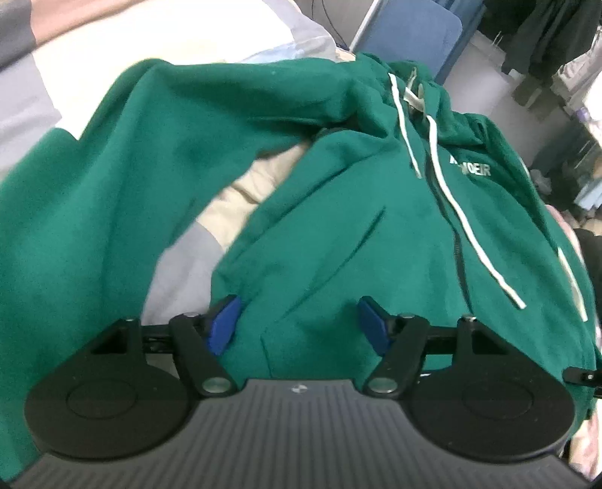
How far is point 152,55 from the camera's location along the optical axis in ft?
0.823

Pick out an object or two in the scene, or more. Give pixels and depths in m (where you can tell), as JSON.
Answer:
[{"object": "green zip hoodie", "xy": [357, 225]}, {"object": "blue chair", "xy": [410, 34], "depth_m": 0.968}]

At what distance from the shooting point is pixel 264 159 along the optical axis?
260 mm

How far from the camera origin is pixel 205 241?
6.97 inches

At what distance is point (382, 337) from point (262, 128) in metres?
0.206

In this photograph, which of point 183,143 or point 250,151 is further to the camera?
point 250,151

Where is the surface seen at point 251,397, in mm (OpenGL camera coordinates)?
(-11, -37, -57)

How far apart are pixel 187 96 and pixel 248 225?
0.105m

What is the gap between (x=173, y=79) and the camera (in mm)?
157

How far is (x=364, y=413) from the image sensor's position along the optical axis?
2.03 inches

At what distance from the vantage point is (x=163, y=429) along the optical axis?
0.139ft

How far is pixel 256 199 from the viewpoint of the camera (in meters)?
0.224

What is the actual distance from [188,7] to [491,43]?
2.132 m

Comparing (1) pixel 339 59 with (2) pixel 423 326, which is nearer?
(2) pixel 423 326

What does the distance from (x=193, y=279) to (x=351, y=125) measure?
8.48 inches

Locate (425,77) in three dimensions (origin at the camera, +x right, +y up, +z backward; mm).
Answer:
(284, 366, -526)

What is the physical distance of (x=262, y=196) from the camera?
227 mm

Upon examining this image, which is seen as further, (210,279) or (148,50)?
(148,50)
